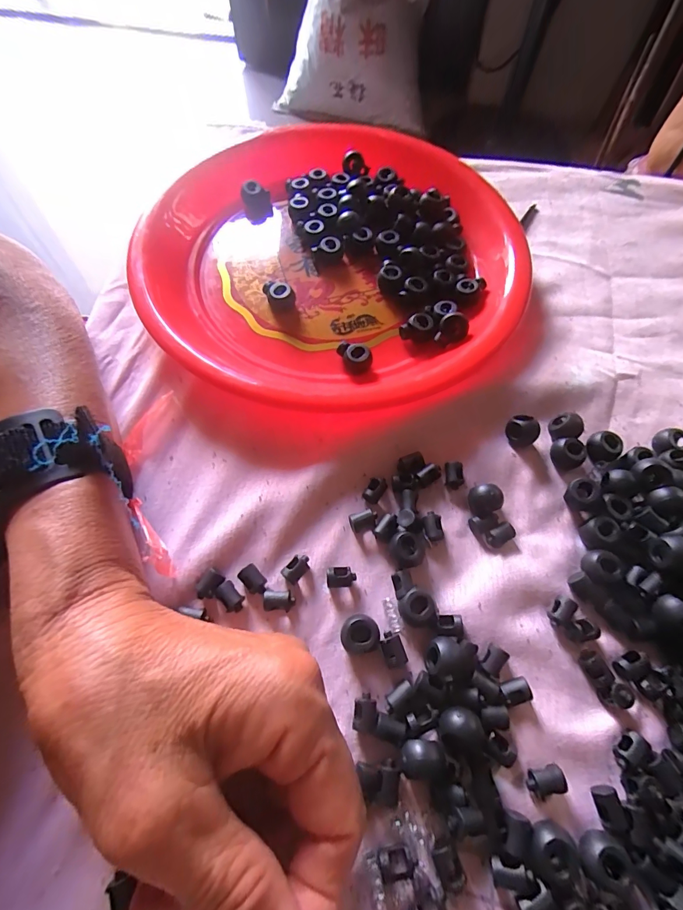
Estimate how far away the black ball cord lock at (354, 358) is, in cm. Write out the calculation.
Endpoints: (337, 354), (372, 354)
Physical size ≈ 2.2 cm
Apparent size = 372 - 337 = 35 px
Focal length ≈ 400 px
Depth = focal length · physical size / apparent size = 400 · 2.2 / 35 = 25.1 cm
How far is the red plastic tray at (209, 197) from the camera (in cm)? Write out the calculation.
Endpoints: (127, 265), (533, 267)
Physical size ≈ 27.7 cm
Apparent size = √((533 - 127)² + (267 - 265)²) = 406 px
Depth = focal length · physical size / apparent size = 400 · 27.7 / 406 = 27.3 cm
